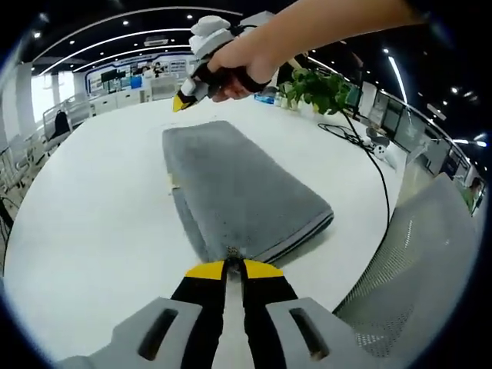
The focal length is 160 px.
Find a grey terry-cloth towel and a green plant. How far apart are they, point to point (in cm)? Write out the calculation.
Grey terry-cloth towel: pixel (240, 204), depth ≈ 18.5 cm
Green plant: pixel (320, 90), depth ≈ 62.5 cm
Offset in the image plane ≈ 62.8 cm
Depth offset = 62.5 − 18.5 = 44.0 cm
Distance = √(offset in the image plane² + depth offset²) = √(62.8² + 44.0²) = 76.7 cm
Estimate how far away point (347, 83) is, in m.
0.61
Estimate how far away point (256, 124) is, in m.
0.52
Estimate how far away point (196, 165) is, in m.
0.24
